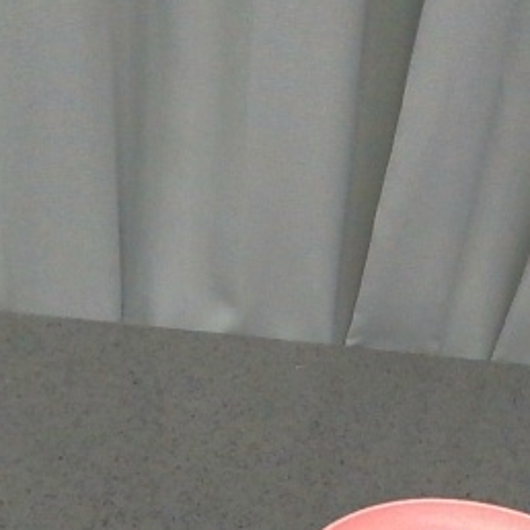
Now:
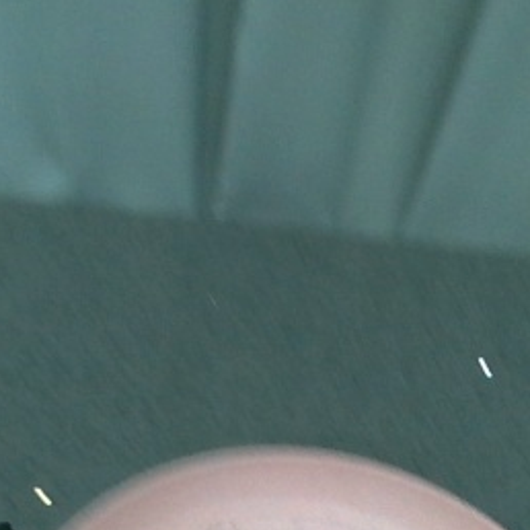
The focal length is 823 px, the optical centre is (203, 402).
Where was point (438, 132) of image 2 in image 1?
[521, 278]
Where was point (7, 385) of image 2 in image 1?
[218, 460]
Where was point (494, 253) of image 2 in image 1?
out of view
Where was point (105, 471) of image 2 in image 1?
[303, 518]
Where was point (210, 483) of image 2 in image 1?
[390, 520]
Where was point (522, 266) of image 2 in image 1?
out of view
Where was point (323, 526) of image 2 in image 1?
out of view
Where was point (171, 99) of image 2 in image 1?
[320, 257]
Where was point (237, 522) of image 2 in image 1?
out of view
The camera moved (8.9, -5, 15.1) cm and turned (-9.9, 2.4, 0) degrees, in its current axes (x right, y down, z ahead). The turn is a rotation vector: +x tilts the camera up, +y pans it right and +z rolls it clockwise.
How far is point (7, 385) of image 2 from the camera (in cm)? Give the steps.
In image 1: (218, 460)
Lens distortion: small
Without the rotation = (218, 460) rotated by (9.9, -2.4, 0) degrees = (183, 317)
Parallax in x = 183 - 7 = 176 px
Pixels from centre = 183 - 203 = -20 px
Depth = (focal length * move right - pixels from centre * move ahead) / parallax = (823 * 8.9 - (-20) * 15.1) / 176 = (7324.7 - (-302)) / 176 = 7626.7 / 176 = 43.3 cm
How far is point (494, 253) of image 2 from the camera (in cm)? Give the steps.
In image 1: out of view, so can't triangulate
Depth ≈ 56.0 cm
